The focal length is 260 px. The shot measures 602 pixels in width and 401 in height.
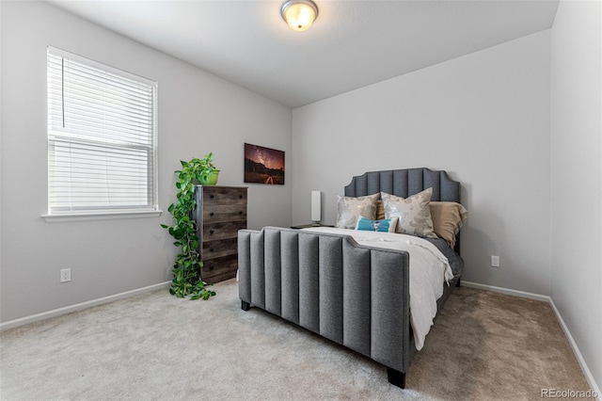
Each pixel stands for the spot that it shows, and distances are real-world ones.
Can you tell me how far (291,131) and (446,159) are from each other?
261cm

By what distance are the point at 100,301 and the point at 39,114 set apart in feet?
5.64

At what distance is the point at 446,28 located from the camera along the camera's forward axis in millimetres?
2463

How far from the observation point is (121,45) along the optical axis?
2623 millimetres

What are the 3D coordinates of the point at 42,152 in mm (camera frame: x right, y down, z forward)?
(-2154, -404, 2160)

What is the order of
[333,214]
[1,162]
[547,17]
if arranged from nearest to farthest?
[1,162]
[547,17]
[333,214]

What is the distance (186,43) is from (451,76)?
9.83ft

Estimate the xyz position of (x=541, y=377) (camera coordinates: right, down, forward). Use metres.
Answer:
(1.33, 0.98, 1.43)

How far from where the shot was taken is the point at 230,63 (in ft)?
10.3

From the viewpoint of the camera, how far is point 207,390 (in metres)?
1.35

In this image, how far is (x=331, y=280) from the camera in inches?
63.7

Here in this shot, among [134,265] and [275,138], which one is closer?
[134,265]

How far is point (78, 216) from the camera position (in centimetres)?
233

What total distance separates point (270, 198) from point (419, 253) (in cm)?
288

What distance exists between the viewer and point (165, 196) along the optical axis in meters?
2.96

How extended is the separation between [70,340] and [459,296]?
3.35 metres

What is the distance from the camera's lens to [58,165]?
7.40 ft

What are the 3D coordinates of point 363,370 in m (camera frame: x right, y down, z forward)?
(0.36, 0.98, 1.50)

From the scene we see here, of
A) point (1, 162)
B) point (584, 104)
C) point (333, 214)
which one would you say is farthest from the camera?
point (333, 214)

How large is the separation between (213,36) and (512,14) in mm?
2743

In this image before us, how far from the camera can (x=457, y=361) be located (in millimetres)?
1576

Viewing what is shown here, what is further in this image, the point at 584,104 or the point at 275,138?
the point at 275,138
